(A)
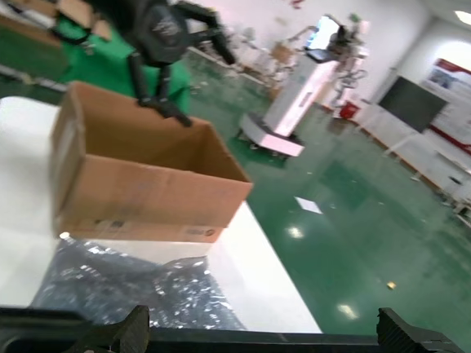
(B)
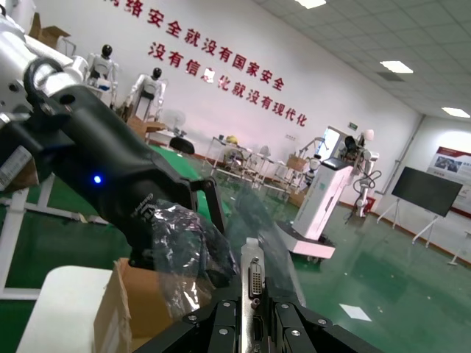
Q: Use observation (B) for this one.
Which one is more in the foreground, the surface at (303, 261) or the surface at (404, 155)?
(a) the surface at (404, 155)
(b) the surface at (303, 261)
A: b
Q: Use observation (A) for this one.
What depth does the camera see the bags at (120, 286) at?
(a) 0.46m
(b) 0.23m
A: a
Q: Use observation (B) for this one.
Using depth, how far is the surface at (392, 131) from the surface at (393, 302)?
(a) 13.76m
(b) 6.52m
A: b
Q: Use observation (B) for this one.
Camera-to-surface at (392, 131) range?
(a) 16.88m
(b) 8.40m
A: b
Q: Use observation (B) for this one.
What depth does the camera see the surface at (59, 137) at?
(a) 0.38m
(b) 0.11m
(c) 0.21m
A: c
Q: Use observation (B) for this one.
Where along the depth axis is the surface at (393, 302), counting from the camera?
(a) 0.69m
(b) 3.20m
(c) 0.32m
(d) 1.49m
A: b
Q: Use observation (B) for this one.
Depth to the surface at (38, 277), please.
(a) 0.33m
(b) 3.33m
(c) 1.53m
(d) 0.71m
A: c
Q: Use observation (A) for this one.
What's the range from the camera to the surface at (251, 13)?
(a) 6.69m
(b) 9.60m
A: a
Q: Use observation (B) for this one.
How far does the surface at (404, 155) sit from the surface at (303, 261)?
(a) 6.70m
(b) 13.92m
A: a
